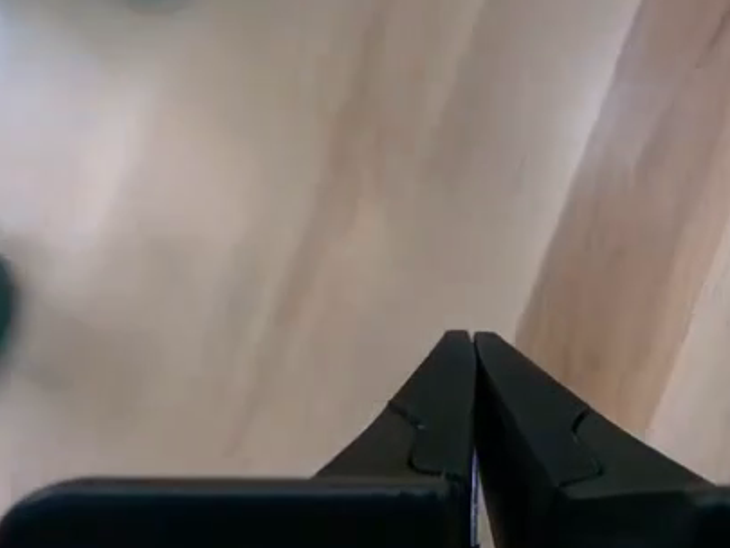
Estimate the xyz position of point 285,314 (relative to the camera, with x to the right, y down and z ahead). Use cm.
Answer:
(-2.3, 1.2, 17.5)

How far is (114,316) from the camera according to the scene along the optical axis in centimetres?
18.4

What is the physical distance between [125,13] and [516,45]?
4.75 inches

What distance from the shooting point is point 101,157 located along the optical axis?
0.611 ft

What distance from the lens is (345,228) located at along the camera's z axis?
17.2 centimetres

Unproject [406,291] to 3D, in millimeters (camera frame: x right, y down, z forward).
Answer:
(12, 5, 168)

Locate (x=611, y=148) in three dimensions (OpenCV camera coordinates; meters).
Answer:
(0.070, -0.035, 0.159)

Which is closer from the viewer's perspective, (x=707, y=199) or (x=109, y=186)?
(x=707, y=199)

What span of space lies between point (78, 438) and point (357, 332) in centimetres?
9.2

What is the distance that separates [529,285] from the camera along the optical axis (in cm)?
16.2

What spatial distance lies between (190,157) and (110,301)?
0.050 meters

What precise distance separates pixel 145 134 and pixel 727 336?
0.590 ft

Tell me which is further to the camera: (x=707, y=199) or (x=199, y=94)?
(x=199, y=94)

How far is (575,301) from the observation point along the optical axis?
0.160 meters

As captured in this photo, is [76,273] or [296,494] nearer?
[296,494]

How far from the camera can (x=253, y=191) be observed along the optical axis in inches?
6.98

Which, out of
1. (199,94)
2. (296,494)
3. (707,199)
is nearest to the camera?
(296,494)

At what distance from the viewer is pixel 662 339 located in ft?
0.509

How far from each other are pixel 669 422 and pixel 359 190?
0.109 metres

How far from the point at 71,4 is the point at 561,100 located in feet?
0.507

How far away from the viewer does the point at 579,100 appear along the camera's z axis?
0.161m

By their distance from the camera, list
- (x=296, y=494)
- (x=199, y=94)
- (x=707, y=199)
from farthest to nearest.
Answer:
1. (x=199, y=94)
2. (x=707, y=199)
3. (x=296, y=494)

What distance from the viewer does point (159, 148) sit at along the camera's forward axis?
0.601ft
